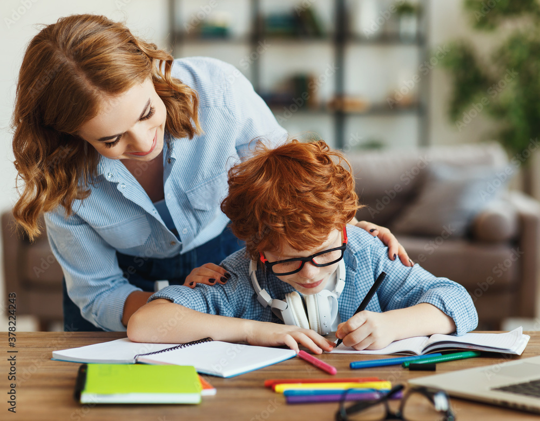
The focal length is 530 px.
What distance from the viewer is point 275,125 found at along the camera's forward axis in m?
1.35

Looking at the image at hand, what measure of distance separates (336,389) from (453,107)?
13.8ft

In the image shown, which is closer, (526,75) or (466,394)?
(466,394)

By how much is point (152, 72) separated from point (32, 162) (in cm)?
31

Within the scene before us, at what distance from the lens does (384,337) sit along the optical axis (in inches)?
34.8

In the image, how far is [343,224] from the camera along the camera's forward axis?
0.99m

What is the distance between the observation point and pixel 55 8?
4.02 m

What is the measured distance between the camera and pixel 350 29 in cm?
464

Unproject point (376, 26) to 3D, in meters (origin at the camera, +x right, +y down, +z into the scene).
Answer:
(0.94, -1.62, 4.66)

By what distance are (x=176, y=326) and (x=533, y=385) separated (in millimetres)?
576

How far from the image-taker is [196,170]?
1.26m

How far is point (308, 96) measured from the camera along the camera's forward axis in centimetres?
469

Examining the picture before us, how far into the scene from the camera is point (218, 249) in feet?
4.51

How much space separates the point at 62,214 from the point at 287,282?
562 mm

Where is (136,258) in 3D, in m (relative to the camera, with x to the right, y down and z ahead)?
(-0.34, 0.12, 1.35)

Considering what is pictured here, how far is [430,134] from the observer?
192 inches

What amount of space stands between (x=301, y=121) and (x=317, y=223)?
3.98m

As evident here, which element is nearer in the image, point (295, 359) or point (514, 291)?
point (295, 359)

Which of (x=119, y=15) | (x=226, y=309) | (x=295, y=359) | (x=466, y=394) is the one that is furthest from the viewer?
(x=119, y=15)

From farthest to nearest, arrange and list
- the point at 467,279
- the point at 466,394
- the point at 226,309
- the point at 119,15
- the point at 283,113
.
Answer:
the point at 283,113 > the point at 119,15 > the point at 467,279 > the point at 226,309 > the point at 466,394

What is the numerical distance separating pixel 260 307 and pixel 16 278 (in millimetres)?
2329

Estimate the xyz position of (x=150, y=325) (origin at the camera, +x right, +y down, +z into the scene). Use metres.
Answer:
(-0.22, 0.21, 0.95)

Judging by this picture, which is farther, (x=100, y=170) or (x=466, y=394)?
(x=100, y=170)
